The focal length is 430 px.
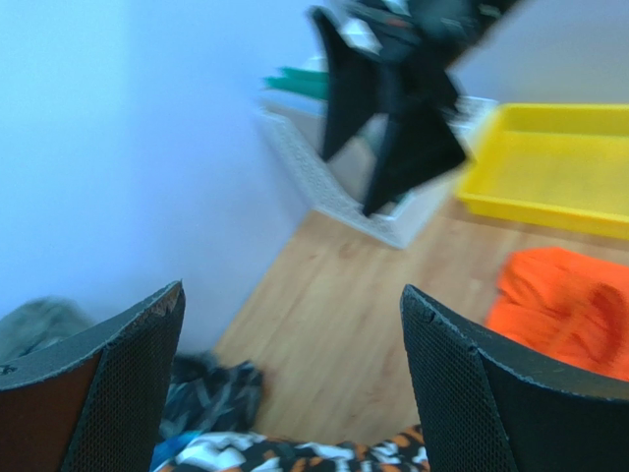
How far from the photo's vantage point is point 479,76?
2.803 feet

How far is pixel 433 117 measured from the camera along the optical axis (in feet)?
0.850

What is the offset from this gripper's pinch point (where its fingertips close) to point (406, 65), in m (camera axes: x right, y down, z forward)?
(0.056, -0.110, 0.077)

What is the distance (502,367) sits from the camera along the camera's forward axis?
0.259 ft

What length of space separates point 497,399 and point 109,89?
0.654 meters

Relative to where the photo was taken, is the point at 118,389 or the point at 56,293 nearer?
the point at 118,389

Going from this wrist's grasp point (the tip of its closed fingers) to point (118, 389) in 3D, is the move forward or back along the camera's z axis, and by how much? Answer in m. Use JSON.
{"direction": "back", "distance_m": 0.059}

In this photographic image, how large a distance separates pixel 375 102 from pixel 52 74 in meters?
0.441

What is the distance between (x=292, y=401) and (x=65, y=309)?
382mm

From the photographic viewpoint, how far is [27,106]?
1.712ft

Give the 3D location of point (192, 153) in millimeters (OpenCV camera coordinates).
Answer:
(-209, -140, 715)

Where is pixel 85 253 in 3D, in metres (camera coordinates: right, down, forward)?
(-0.345, 0.026, 0.619)

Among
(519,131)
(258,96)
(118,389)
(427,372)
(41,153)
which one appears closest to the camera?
(118,389)

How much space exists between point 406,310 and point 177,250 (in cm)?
65.7

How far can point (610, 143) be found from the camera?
0.766 m

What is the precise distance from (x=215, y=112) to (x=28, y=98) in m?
0.289

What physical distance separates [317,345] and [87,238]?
41.6 cm

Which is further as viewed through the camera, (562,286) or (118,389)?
(562,286)

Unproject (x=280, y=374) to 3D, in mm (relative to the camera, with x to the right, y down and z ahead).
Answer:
(-61, 244, 745)

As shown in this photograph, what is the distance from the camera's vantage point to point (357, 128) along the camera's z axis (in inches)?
14.56

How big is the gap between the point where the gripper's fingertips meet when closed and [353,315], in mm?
630

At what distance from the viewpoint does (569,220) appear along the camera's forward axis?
0.677 meters

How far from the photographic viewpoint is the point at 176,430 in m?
0.481

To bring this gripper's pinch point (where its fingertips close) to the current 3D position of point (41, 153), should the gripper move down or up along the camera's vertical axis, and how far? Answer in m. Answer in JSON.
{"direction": "up", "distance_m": 0.129}

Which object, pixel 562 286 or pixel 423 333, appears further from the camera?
pixel 562 286

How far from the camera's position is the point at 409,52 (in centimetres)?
22.3

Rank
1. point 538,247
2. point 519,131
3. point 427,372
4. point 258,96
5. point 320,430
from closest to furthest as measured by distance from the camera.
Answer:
point 427,372 → point 320,430 → point 538,247 → point 258,96 → point 519,131
